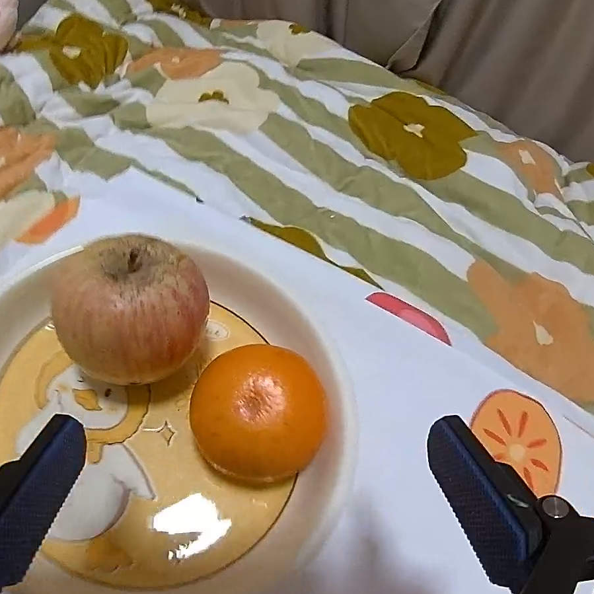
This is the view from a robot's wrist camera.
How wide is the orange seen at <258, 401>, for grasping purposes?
Roughly 5.5 cm
